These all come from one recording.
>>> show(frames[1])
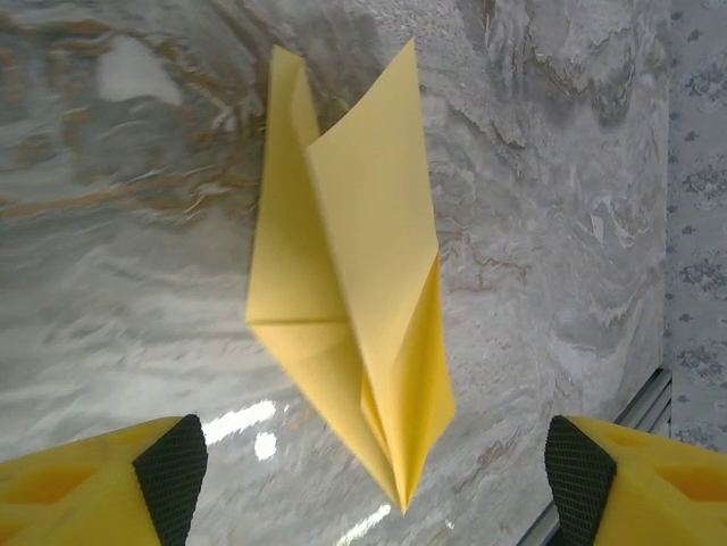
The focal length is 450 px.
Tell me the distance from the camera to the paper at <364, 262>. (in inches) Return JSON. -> {"result_in": 5.4}
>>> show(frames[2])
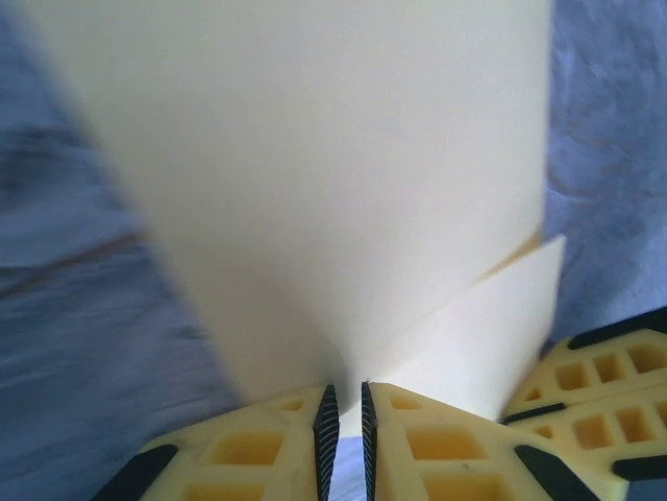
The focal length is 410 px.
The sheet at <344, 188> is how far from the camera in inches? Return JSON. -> {"result_in": 3.1}
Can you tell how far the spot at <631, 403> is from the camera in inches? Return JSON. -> {"result_in": 4.9}
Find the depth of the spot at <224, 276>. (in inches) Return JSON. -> {"result_in": 2.8}
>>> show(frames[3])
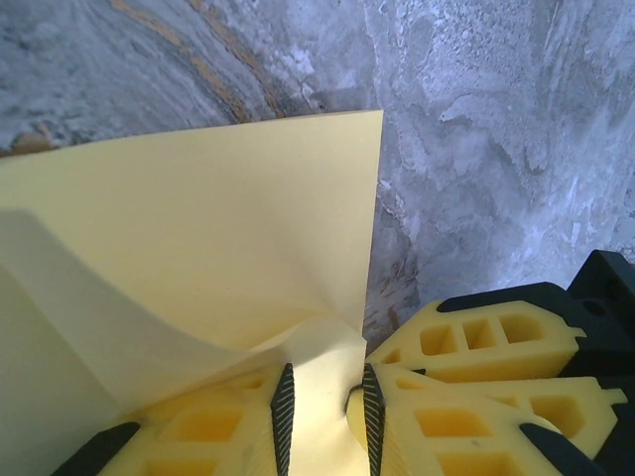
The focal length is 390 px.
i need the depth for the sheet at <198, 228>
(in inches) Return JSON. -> {"result_in": 2.5}
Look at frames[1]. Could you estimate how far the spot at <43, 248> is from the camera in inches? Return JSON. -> {"result_in": 4.4}
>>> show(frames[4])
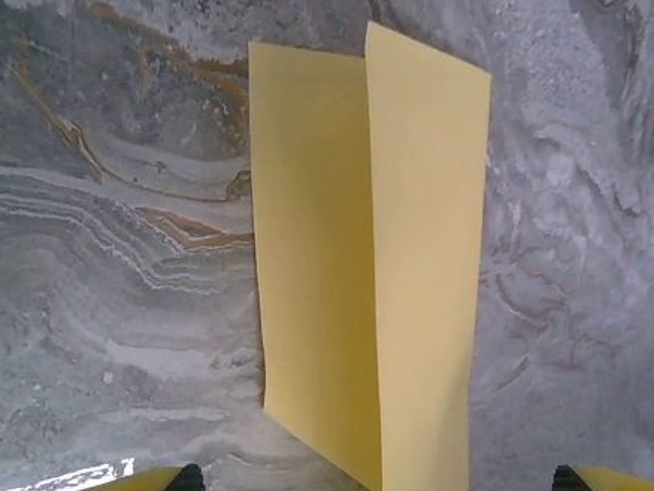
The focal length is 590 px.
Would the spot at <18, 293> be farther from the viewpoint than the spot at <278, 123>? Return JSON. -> {"result": false}
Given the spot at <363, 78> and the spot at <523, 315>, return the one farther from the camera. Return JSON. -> {"result": "spot at <523, 315>"}
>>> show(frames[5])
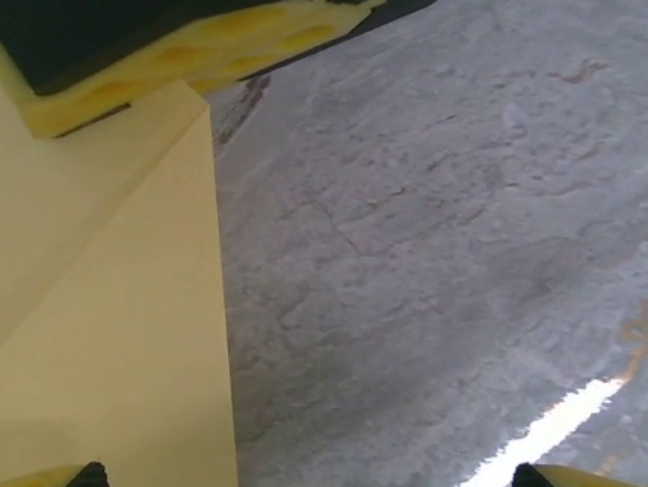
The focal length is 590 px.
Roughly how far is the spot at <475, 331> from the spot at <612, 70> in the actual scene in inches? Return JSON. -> {"result_in": 3.2}
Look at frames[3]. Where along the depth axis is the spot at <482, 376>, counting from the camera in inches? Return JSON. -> {"result_in": 4.2}
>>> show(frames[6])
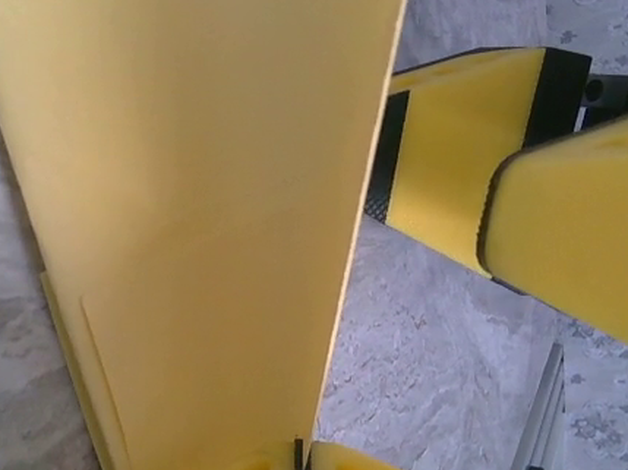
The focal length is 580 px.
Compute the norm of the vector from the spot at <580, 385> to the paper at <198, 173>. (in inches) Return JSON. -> {"result_in": 24.7}
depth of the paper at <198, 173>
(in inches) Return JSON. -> {"result_in": 3.3}
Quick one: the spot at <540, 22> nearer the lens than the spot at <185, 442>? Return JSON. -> {"result": false}
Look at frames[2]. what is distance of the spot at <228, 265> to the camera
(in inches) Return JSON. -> {"result_in": 2.8}
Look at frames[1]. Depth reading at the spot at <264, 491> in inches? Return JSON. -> {"result_in": 6.4}
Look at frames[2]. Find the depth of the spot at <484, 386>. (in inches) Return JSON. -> {"result_in": 5.4}
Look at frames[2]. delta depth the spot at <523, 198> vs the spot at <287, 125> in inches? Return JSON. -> {"result_in": 2.0}
